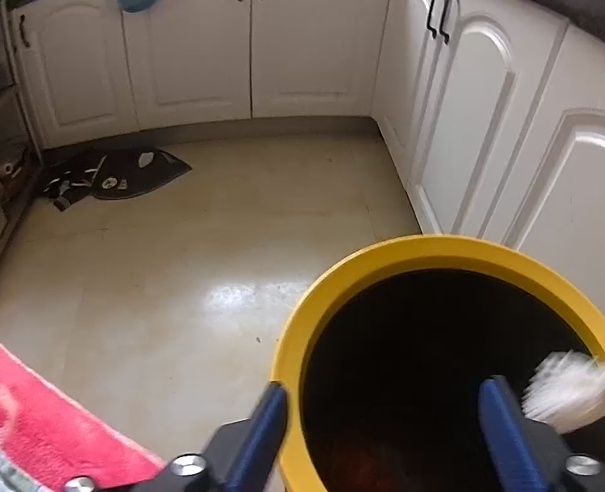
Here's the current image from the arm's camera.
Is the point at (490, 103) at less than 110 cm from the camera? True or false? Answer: True
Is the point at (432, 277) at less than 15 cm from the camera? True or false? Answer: False
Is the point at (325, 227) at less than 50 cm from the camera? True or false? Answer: False
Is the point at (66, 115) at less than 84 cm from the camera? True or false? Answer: False
